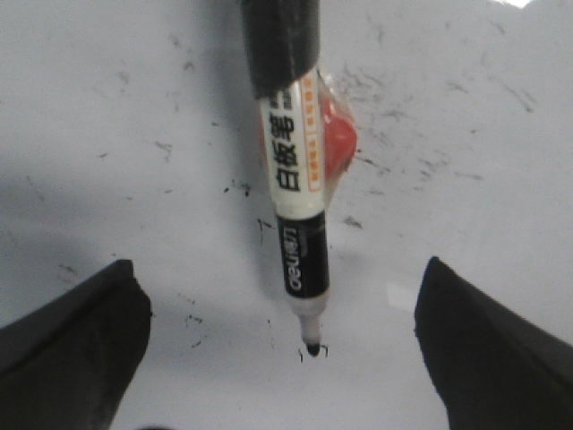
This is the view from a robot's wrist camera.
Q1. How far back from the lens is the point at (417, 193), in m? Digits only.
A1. 0.146

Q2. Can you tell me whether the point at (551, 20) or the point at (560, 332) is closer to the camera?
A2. point at (551, 20)

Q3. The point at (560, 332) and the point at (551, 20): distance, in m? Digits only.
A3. 0.117

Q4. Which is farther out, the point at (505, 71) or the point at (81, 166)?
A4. point at (81, 166)

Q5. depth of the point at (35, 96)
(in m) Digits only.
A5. 0.139

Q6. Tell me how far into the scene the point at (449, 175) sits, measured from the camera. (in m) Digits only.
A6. 0.142

